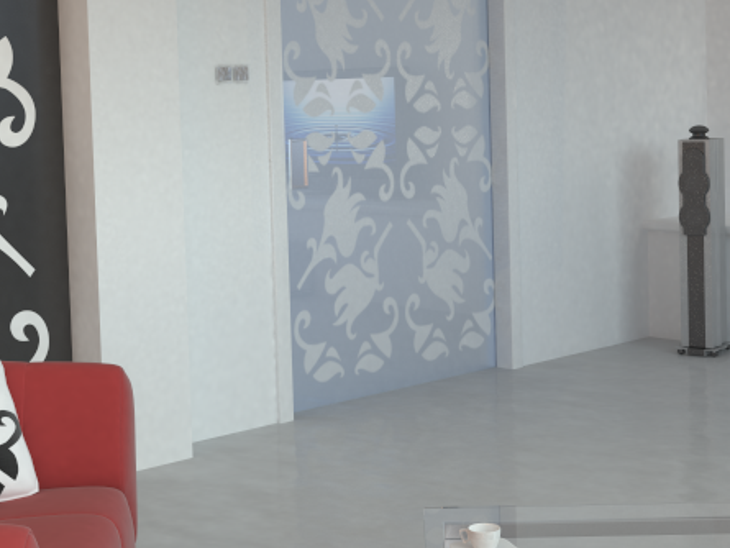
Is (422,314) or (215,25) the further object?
(422,314)

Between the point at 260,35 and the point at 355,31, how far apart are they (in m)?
0.64

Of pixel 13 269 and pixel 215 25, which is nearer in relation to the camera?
pixel 13 269

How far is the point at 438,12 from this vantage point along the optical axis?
22.8ft

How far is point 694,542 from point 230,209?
2944 millimetres

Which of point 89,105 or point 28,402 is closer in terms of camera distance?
point 28,402

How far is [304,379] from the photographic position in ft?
21.4

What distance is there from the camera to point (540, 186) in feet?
24.3

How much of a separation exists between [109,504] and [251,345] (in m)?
2.46

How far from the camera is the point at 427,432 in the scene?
19.9 feet

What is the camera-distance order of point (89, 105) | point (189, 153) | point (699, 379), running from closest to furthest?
point (89, 105)
point (189, 153)
point (699, 379)

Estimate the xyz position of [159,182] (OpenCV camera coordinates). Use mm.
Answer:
(-784, -349, 5547)

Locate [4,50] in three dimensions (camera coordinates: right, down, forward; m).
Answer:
(-1.32, -0.82, 5.27)

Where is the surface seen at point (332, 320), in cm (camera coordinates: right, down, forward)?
(-15, 21, 661)

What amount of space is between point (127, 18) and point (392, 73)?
1.71 m

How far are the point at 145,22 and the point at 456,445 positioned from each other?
206cm

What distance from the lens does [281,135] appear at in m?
6.18

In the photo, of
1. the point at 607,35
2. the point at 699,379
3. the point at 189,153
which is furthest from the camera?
the point at 607,35

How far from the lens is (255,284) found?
20.2 ft

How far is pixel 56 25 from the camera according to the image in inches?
213

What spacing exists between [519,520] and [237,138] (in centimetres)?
269

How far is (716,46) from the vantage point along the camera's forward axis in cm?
830

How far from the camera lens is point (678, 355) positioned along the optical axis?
7.58 m
